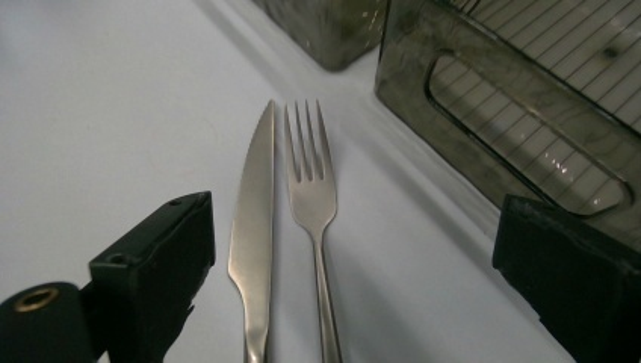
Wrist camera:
* **real distance point (56,162) to the fork at (310,198):** 14.6 centimetres
* **point (52,80) to point (443,256) straight line:** 25.9 centimetres
* **the fork at (310,198) distance from lens:** 17.6 centimetres
* **camera range gap point (315,108) over point (235,209):** 2.7 centimetres
* **further back: point (454,321) or point (52,80):** Point (52,80)
* **depth at point (219,142):** 18.3 centimetres
* **point (443,256) camera depth:** 16.3 centimetres
